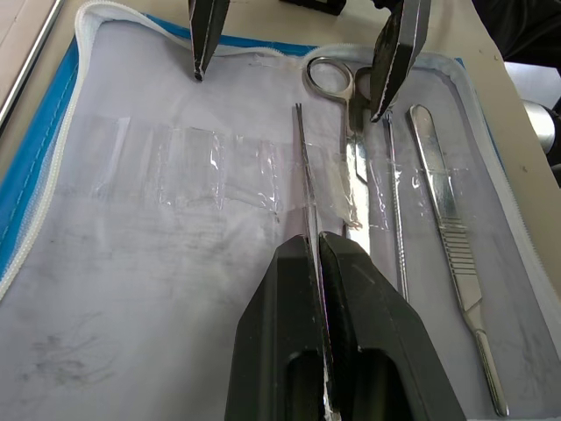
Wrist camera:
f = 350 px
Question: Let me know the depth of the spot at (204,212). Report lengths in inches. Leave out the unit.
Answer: 4.7

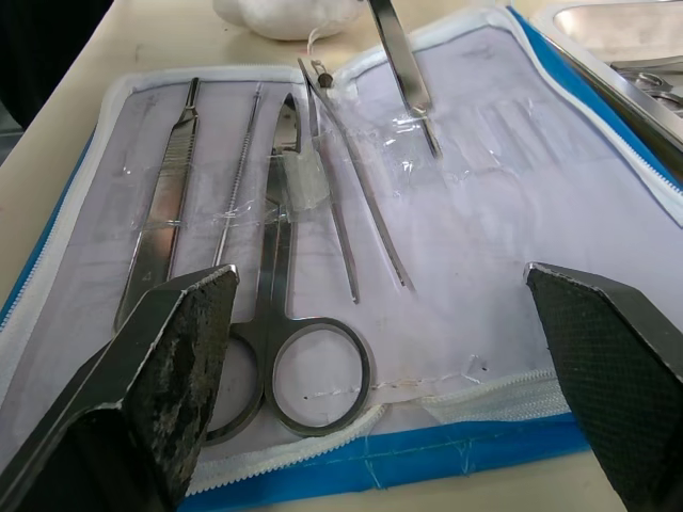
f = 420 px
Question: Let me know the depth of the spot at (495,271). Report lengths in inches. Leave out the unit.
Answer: 4.1

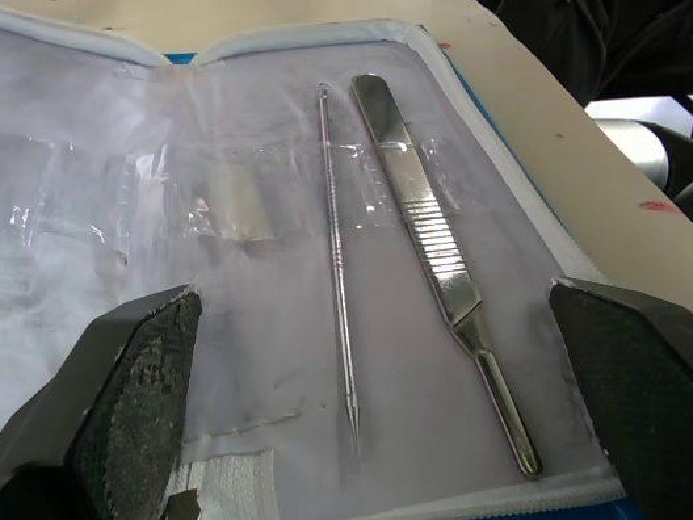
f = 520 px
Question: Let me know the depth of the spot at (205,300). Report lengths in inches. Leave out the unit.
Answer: 4.1

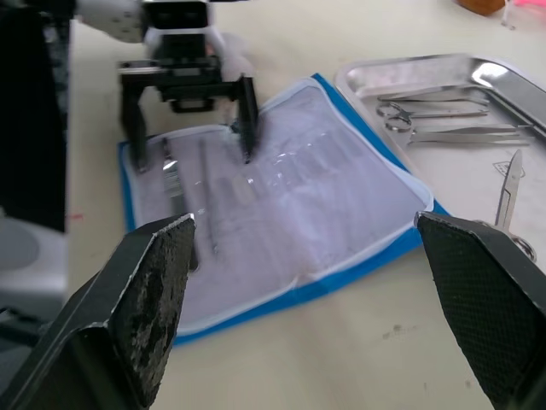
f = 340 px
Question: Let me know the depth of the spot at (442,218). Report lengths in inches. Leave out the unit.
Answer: 3.6

